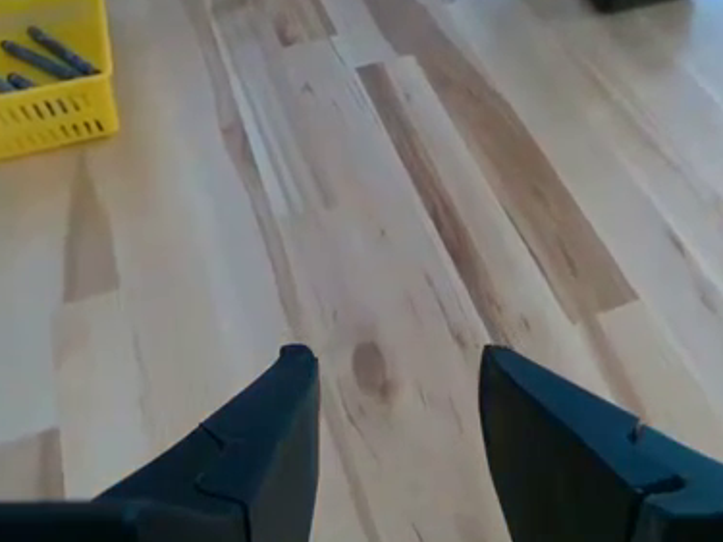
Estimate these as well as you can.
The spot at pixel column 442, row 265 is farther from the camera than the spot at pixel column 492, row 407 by 0.26 m.
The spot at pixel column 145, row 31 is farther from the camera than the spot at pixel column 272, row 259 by 0.11 m.
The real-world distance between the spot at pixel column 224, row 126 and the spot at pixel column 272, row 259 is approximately 0.11 m.
